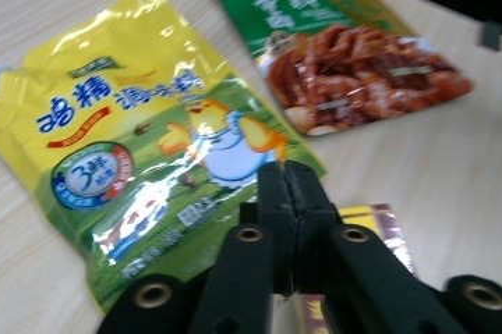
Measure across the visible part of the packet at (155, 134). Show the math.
True size ≈ 14.5 cm
Edges: (42, 210), (240, 78)
Size in pixels = √((240 - 42)² + (210 - 78)²) = 238 px
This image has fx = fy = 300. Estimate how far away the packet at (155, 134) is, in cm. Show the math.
Depth = focal length × true size / size in pixels = 300 × 14.5 / 238 = 18.3 cm
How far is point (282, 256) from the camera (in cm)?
7.8
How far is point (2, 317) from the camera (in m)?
0.139
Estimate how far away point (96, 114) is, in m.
0.178
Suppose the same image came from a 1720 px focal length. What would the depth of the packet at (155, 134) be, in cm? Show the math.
Depth = focal length × true size / size in pixels = 1720 × 14.5 / 238 = 104.8 cm
